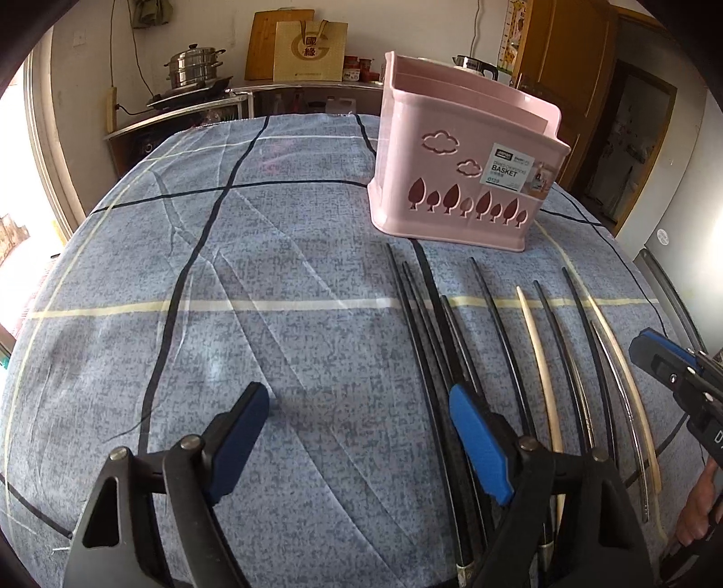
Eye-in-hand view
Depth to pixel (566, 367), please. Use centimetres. 14.6 cm
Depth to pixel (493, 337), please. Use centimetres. 15.7 cm
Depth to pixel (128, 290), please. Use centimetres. 14.9 cm
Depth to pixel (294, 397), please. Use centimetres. 12.4 cm
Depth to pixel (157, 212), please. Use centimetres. 20.8 cm
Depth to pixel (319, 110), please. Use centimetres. 116.6 cm
